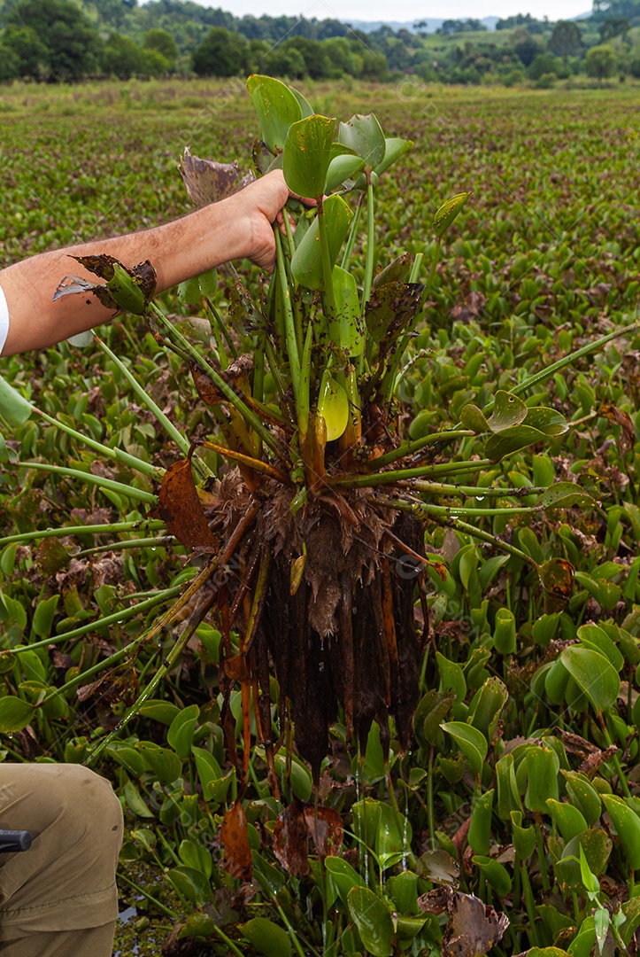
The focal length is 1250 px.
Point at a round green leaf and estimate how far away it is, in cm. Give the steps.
Pixel: (308, 155)
Opposite edges: (301, 195), (315, 114)
Size in the image = sqrt((315 - 301)^2 + (195 - 114)^2) = 82 px
Physical size ≈ 7.4 cm
Depth = focal length * physical size / size in the image = 1250 * 7.4 / 82 = 112.8 cm
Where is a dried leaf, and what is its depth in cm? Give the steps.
Pixel: (184, 509)
Opposite edges: (169, 467), (197, 548)
Size in the image = sqrt((197 - 169)^2 + (548 - 467)^2) = 86 px
Physical size ≈ 8.3 cm
Depth = focal length * physical size / size in the image = 1250 * 8.3 / 86 = 120.6 cm
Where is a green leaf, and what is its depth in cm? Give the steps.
Pixel: (312, 243)
Opposite edges: (300, 284), (343, 200)
Size in the image = sqrt((343 - 300)^2 + (284 - 200)^2) = 94 px
Physical size ≈ 9.1 cm
Depth = focal length * physical size / size in the image = 1250 * 9.1 / 94 = 121.0 cm
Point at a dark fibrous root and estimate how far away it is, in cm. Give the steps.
Pixel: (320, 620)
Opposite edges: (315, 500), (318, 778)
Size in the image = sqrt((318 - 315)^2 + (778 - 500)^2) = 278 px
Physical size ≈ 29.5 cm
Depth = focal length * physical size / size in the image = 1250 * 29.5 / 278 = 132.6 cm
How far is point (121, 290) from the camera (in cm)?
112.4
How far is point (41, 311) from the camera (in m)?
1.284
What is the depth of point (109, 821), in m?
1.282
